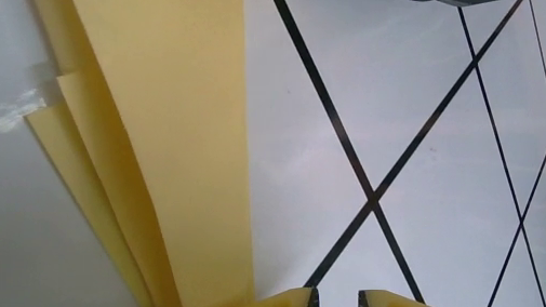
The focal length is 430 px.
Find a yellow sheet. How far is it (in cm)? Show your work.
Pixel: (52, 124)
Endpoints: (44, 109), (145, 285)
Size in the image = √((145 − 44)² + (285 − 109)²) = 203 px
True size ≈ 3.6 cm
Distance from the camera = focal length × true size ÷ size in the image = 430 × 3.6 ÷ 203 = 7.6 cm
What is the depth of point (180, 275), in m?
0.09
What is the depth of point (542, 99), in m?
0.28
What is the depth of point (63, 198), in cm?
7.1
